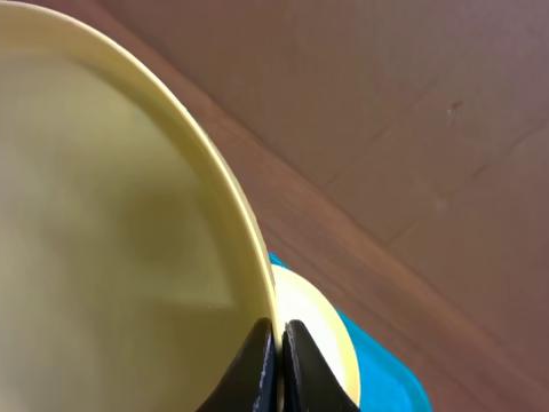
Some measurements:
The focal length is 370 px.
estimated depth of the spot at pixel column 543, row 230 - 0.537 m.
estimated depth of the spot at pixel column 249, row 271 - 0.103 m.
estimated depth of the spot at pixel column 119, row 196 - 0.116 m.
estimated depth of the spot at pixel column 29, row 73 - 0.117 m.
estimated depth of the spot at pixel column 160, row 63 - 0.583 m.
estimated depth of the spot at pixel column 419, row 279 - 0.629 m.
